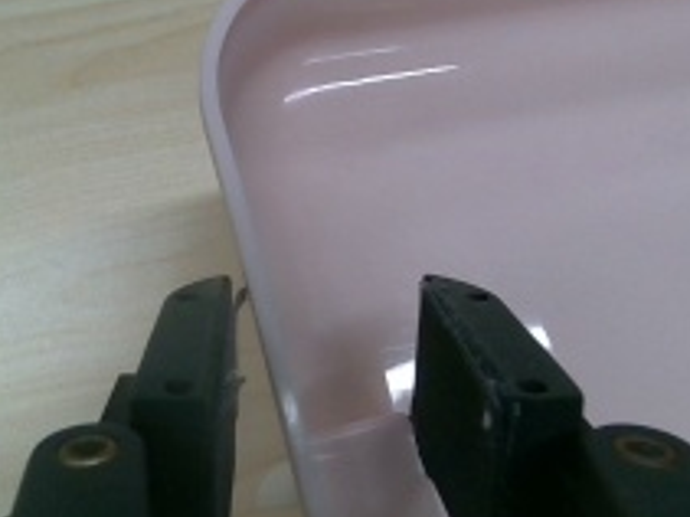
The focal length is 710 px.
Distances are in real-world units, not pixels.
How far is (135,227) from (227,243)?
27 millimetres

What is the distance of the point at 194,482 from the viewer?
0.244 feet

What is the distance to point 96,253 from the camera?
0.631 feet

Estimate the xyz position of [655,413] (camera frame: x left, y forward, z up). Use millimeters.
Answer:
(-81, 196, -41)

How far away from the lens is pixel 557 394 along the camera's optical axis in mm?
78

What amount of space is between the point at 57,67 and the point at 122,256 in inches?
2.27

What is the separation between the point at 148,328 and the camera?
0.194 meters

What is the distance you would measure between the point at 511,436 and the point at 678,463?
0.016m

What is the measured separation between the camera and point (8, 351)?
18.1cm

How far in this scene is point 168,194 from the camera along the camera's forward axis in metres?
0.201

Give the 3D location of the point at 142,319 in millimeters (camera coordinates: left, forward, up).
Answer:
(57, 194, -17)

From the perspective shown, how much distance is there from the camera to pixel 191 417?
7.4cm

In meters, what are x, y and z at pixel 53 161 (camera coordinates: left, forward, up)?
(0.082, 0.193, 0.027)

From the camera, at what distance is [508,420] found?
0.078m

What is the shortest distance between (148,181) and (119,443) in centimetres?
14.1

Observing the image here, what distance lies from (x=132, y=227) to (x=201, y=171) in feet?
0.085

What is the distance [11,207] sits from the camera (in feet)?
0.614
